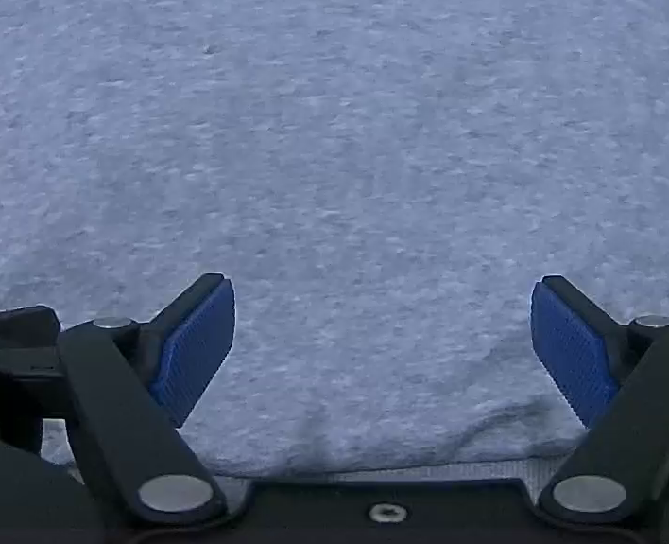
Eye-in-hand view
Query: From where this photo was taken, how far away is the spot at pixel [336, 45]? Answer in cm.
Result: 32.5
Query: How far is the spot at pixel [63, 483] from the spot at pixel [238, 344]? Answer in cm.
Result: 22.9
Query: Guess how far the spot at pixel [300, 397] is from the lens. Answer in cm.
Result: 27.8
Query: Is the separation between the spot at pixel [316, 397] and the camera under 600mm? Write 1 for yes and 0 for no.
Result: 1
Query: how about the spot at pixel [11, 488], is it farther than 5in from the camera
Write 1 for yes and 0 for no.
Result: 0
